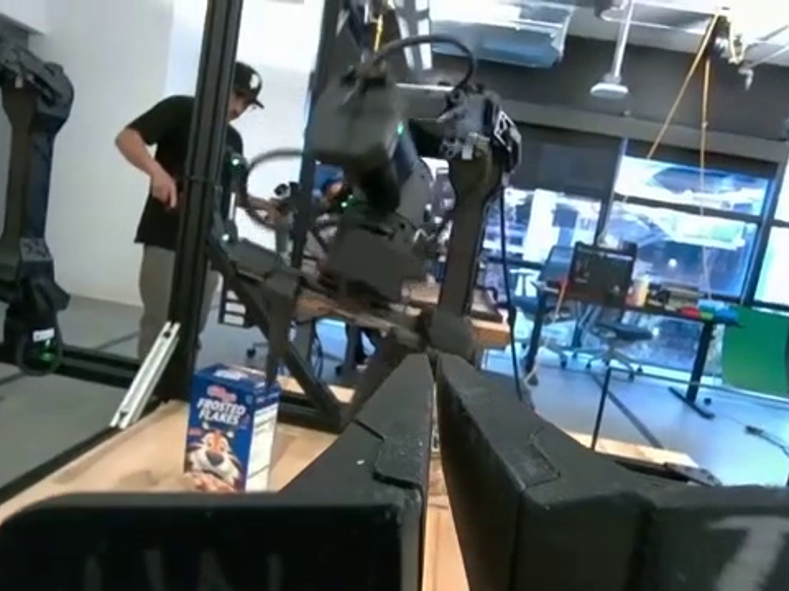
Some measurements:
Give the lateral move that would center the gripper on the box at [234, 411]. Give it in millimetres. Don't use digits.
one hundred fifty-eight millimetres left
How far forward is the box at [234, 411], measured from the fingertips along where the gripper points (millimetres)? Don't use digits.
three hundred twenty-six millimetres
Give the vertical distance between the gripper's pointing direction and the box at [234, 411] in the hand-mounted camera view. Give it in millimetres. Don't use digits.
two hundred twenty-three millimetres down
